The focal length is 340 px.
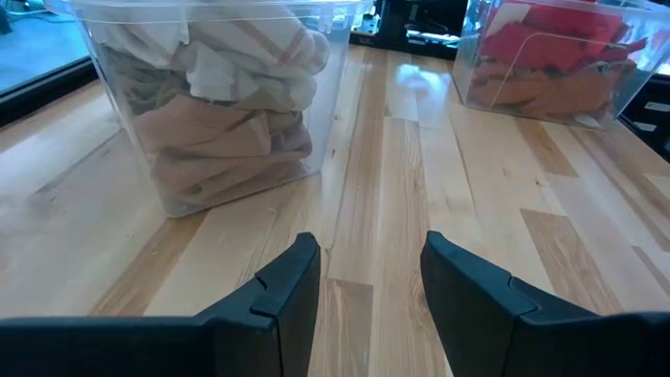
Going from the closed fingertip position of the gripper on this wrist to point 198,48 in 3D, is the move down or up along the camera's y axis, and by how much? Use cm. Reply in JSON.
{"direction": "up", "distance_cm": 9.9}

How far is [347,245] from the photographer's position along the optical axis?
237 millimetres

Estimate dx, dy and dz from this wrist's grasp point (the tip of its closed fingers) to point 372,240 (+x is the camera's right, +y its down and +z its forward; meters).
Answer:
(0.014, 0.016, 0.134)

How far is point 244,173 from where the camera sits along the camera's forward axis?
10.03 inches

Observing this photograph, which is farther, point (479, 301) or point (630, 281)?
point (630, 281)

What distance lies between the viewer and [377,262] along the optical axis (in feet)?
0.75

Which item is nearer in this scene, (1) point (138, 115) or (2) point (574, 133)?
(1) point (138, 115)

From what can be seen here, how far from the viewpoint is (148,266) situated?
20.8 cm

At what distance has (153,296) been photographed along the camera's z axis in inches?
7.66

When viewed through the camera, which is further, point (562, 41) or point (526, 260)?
point (562, 41)

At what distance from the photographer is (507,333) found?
0.06 metres

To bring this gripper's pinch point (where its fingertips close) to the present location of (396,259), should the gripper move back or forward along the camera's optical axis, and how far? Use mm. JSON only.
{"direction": "forward", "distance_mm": 124}

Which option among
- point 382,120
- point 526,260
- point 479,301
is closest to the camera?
point 479,301

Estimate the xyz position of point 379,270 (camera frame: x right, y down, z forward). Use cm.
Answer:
(2.8, 5.3, 22.6)

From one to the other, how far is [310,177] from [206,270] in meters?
0.11

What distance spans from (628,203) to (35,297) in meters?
0.45

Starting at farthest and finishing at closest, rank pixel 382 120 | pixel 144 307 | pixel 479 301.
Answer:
pixel 382 120, pixel 144 307, pixel 479 301

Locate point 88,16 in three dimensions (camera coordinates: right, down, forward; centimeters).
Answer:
(-12.2, -8.5, 16.3)

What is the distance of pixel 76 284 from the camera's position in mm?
194

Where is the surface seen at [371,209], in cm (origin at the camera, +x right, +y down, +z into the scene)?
(2.6, 1.4, 26.4)

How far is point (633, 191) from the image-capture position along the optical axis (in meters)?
0.32

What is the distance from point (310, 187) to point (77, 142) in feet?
0.66

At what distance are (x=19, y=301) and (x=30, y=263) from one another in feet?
0.08

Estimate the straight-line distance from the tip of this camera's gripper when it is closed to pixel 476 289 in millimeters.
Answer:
44

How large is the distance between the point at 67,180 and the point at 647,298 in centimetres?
42.5

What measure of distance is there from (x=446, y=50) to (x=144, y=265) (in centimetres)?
55.1

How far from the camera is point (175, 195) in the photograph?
23.2 cm
